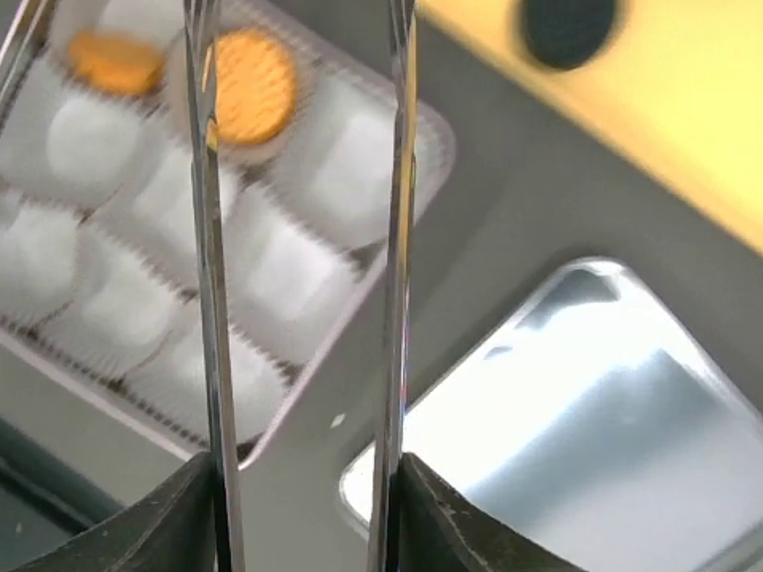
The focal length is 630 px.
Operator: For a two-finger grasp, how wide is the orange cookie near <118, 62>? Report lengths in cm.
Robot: ~4.0 cm
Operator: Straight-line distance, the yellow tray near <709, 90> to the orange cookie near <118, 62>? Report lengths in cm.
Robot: ~26.8 cm
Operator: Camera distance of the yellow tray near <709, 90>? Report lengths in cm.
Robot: ~28.2 cm
